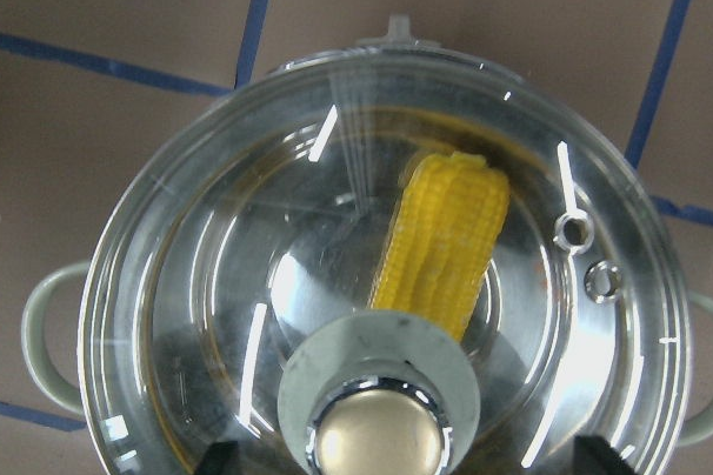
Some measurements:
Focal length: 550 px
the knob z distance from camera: 16 cm
